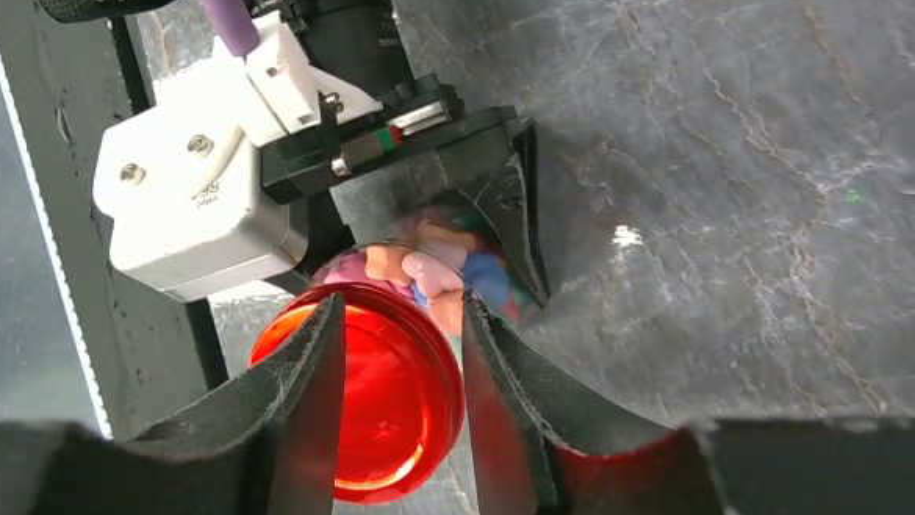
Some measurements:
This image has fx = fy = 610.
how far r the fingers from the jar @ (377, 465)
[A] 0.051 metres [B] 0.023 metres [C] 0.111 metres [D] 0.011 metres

A

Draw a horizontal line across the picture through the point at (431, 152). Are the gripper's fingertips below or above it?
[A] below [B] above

A

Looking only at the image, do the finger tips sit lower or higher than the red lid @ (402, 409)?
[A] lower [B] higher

B

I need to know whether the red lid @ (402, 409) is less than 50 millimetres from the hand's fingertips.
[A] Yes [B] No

A

